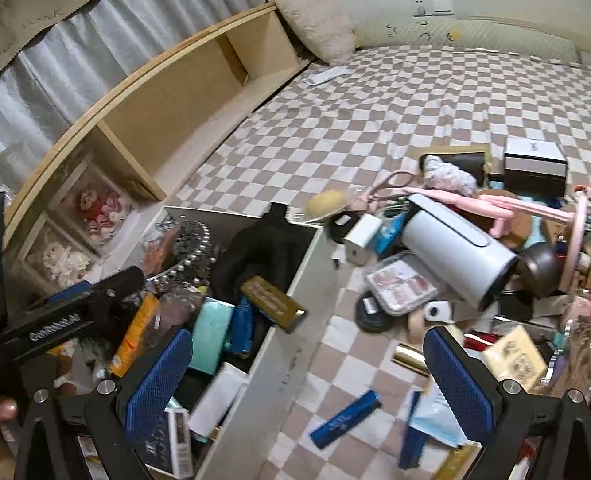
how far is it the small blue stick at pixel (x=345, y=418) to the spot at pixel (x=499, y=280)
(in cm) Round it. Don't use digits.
Nineteen centimetres.
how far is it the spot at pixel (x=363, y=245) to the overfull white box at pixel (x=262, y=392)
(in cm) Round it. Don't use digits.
Twenty centimetres.
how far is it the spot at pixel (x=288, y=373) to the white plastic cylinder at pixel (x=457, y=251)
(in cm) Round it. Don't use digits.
Nineteen centimetres.
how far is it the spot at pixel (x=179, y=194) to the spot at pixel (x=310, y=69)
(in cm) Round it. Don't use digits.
Sixty-five centimetres.
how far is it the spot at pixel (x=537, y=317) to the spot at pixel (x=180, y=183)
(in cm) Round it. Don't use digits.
Seventy centimetres.
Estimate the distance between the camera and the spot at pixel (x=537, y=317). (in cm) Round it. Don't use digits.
Twenty centimetres.
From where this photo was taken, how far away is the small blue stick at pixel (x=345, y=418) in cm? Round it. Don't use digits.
Twenty-two centimetres.
